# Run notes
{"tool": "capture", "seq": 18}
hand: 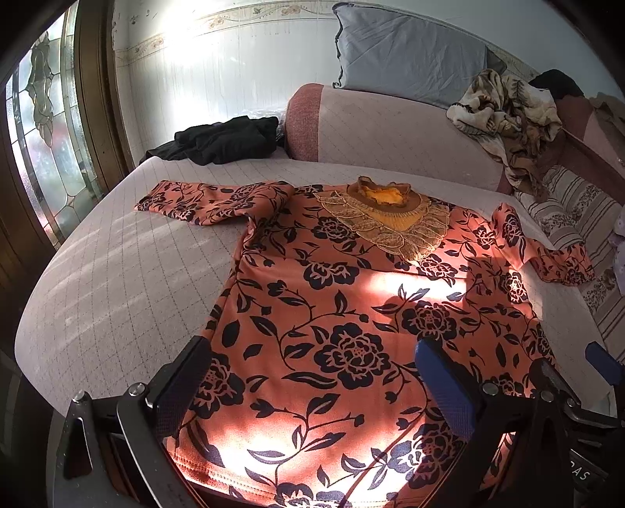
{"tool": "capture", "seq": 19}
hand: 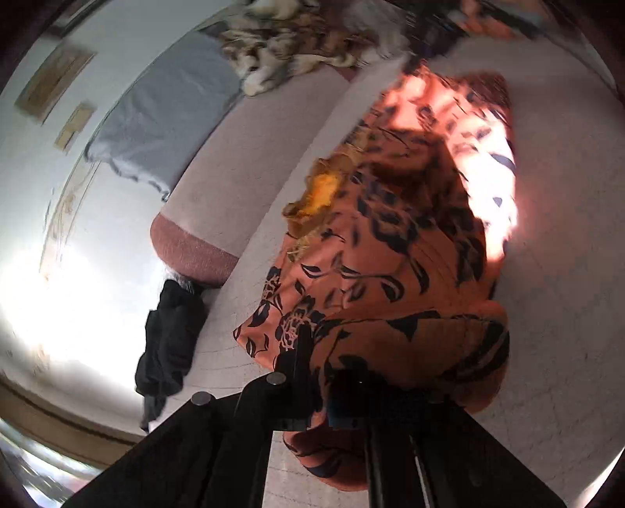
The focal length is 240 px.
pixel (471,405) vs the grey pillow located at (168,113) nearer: pixel (471,405)
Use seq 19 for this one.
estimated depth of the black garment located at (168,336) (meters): 0.420
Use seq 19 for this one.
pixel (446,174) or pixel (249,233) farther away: pixel (249,233)
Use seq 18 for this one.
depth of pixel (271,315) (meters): 0.259
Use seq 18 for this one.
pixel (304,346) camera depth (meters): 0.238
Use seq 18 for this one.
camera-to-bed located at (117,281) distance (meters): 0.284
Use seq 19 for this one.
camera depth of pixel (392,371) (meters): 0.076
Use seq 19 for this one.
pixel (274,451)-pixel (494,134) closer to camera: pixel (494,134)
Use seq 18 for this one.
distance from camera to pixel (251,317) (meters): 0.255
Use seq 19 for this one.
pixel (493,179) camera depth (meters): 0.156
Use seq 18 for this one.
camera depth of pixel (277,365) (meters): 0.221
